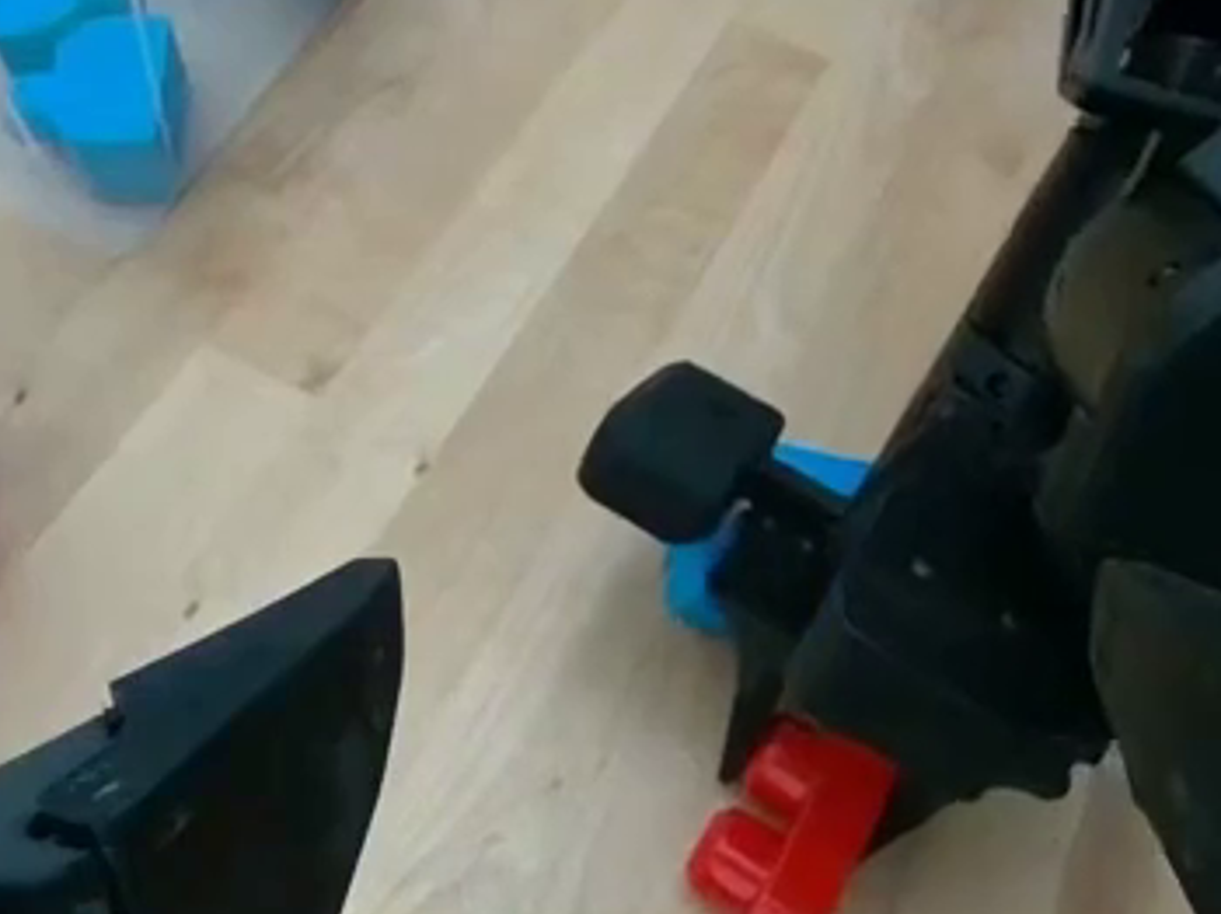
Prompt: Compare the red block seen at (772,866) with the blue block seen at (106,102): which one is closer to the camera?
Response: The red block, it seems.

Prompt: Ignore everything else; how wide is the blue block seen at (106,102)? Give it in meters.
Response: I'd estimate 0.056 m.

